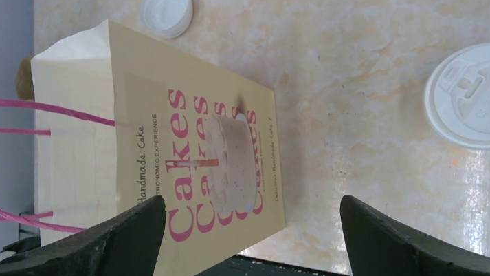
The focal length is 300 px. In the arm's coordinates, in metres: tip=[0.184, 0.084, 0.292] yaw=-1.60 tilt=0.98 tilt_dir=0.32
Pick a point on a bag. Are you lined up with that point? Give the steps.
Bag: at (133, 155)
Going straight down, the gripper lands at: (349, 179)
Error right in the picture ≈ -0.112 m
Error up in the picture ≈ 0.024 m
Picture right, in the arm's axes = (cos(yaw), sin(yaw)) = (cos(-1.60), sin(-1.60)) = (-0.029, -1.000)
Picture up, in the arm's axes = (-sin(yaw), cos(yaw)) = (1.000, -0.029)
Move = error right * picture right + error up * picture up = -0.112 * (-0.029, -1.000) + 0.024 * (1.000, -0.029) = (0.027, 0.111) m
Target = tip + move = (0.184, 0.084) + (0.027, 0.111) = (0.211, 0.195) m
Distance to move = sqrt(0.027^2 + 0.111^2) = 0.114 m
Lined up (within 0.02 m)? 0.114 >= 0.02, so no
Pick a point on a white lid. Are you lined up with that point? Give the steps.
White lid: at (488, 102)
Going straight down, the gripper lands at: (349, 179)
Error right in the picture ≈ 0.131 m
Error up in the picture ≈ 0.070 m
Picture right, in the arm's axes = (cos(yaw), sin(yaw)) = (cos(-1.60), sin(-1.60)) = (-0.029, -1.000)
Picture up, in the arm's axes = (-sin(yaw), cos(yaw)) = (1.000, -0.029)
Move = error right * picture right + error up * picture up = 0.131 * (-0.029, -1.000) + 0.070 * (1.000, -0.029) = (0.066, -0.133) m
Target = tip + move = (0.184, 0.084) + (0.066, -0.133) = (0.250, -0.049) m
Distance to move = sqrt(0.066^2 + (-0.133)^2) = 0.148 m
Lined up (within 0.02 m)? 0.148 >= 0.02, so no
